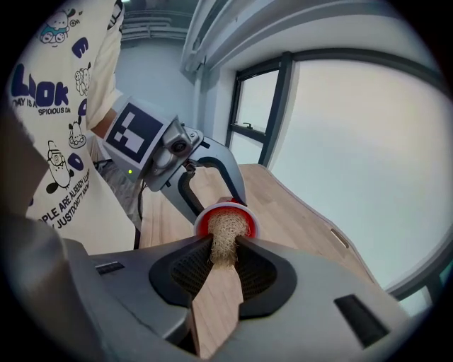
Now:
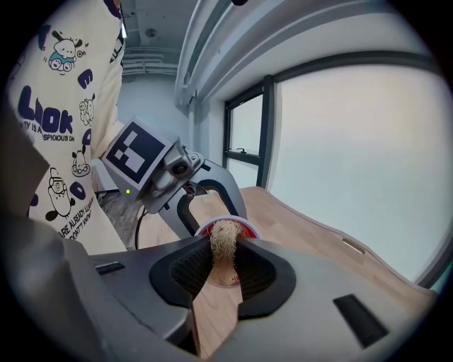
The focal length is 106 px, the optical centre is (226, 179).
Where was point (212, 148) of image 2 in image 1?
[217, 119]
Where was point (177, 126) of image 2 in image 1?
[181, 93]
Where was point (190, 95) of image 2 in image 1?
[198, 61]
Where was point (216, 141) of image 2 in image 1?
[222, 112]
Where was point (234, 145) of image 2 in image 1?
[241, 118]
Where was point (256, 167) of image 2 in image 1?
[261, 144]
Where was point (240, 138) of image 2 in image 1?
[248, 112]
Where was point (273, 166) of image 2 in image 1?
[278, 146]
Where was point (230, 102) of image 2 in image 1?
[242, 72]
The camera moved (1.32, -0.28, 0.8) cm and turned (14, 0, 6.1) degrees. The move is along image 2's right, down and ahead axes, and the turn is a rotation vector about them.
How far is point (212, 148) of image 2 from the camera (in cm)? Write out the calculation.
Match in image 1: (217, 119)
Lens distortion: too large to triangulate
Estimated depth: about 164.0 cm
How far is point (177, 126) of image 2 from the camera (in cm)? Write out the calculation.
Match in image 1: (181, 93)
Lens distortion: too large to triangulate
Estimated depth: about 196.9 cm
